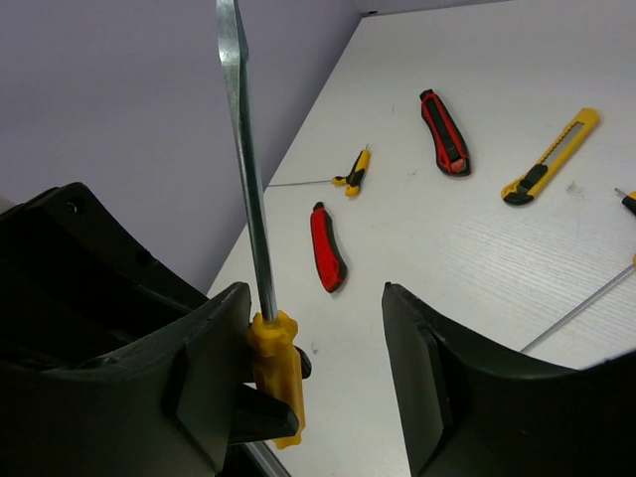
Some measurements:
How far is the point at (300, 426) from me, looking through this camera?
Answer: 148 millimetres
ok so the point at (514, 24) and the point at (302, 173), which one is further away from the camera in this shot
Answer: the point at (302, 173)
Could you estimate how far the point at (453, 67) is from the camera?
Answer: 560 millimetres
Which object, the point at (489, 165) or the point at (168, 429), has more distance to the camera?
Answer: the point at (489, 165)
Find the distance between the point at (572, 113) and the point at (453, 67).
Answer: 191 millimetres
